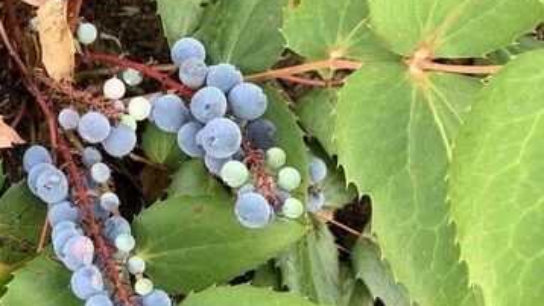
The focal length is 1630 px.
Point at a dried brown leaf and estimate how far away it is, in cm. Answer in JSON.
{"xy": [56, 41], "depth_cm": 47.8}
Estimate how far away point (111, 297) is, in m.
0.440
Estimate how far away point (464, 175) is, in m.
0.378
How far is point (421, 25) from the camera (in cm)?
42.5
